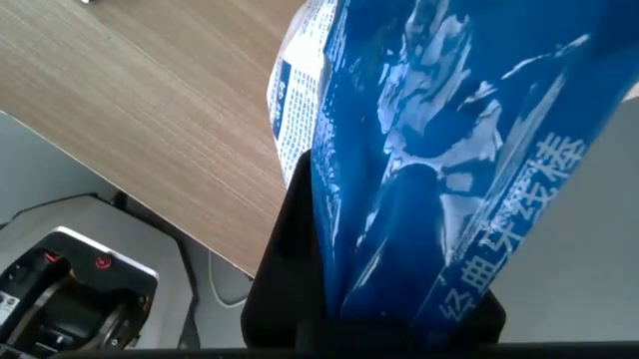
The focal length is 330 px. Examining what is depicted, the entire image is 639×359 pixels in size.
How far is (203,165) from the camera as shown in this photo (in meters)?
0.36

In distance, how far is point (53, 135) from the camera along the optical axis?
32.4 centimetres

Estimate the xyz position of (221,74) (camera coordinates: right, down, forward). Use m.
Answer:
(-0.113, -0.123, 0.381)

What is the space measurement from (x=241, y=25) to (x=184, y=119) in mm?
141

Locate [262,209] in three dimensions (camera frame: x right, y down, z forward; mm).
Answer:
(-62, 35, 363)

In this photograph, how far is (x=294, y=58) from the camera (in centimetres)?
11.2

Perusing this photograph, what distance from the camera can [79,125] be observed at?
13.08 inches

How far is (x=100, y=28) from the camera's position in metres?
0.36

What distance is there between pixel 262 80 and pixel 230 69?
0.04 m

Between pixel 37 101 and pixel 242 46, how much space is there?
221 mm

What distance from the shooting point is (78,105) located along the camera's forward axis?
0.34 metres

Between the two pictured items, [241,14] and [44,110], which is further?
[241,14]

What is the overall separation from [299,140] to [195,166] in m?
0.27

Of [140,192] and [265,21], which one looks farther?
[265,21]

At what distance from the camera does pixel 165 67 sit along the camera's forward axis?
14.41 inches

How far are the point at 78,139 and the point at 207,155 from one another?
5.02 inches

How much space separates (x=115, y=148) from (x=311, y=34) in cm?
31.1

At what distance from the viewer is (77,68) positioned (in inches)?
13.47

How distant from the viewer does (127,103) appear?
0.35 m

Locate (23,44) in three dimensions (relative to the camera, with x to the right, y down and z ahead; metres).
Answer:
(-0.305, -0.140, 0.333)
